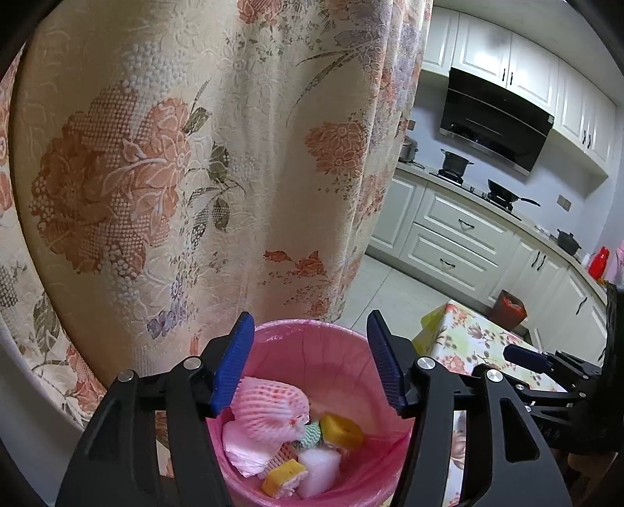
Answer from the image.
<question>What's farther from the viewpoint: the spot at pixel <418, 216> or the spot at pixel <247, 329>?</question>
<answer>the spot at pixel <418, 216></answer>
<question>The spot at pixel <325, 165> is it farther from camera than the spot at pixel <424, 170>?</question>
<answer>nope</answer>
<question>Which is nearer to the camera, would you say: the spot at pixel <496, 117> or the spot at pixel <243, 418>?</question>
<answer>the spot at pixel <243, 418></answer>
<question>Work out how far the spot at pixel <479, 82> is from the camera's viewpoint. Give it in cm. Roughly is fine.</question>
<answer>109 cm</answer>
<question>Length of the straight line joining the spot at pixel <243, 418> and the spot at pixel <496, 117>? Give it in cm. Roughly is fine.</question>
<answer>218 cm</answer>
